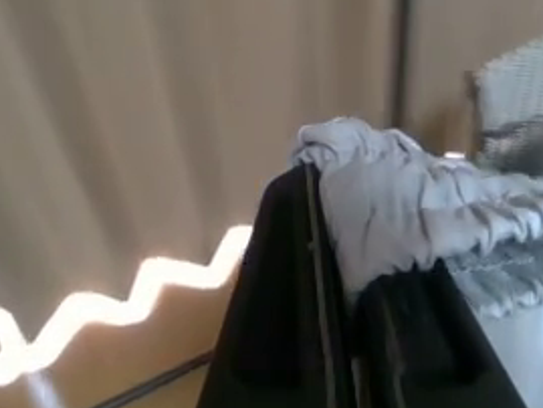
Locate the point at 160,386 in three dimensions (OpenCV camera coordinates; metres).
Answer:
(-0.194, 0.320, 1.146)

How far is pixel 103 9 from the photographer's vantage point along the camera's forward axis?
916 millimetres

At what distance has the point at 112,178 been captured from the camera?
1.102 meters

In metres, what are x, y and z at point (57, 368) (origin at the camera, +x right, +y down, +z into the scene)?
(-0.388, 0.299, 1.194)

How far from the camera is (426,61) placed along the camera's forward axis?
4.061 ft

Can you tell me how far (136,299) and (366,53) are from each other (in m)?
0.628

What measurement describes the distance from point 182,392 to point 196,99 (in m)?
0.501

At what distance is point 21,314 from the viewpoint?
1.166m

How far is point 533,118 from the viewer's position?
1.118 meters

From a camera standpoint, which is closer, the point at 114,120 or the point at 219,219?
the point at 114,120

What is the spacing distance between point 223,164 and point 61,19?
0.394m

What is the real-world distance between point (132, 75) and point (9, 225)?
319 millimetres

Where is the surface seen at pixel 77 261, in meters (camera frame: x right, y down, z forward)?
(-0.342, 0.102, 1.166)

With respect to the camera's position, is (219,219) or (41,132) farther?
(219,219)

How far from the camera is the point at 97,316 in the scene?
49.24 inches

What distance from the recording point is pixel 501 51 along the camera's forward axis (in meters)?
1.309

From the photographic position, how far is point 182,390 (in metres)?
1.140

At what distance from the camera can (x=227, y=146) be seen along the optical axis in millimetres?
1169

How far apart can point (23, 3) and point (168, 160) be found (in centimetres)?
34.6

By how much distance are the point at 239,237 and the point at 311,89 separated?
1.070ft
